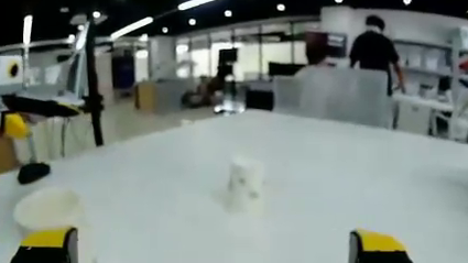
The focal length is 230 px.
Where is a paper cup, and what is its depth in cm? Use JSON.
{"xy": [247, 175], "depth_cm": 32.9}
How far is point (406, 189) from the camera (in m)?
0.343
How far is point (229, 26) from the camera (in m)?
5.681
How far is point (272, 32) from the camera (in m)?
5.562
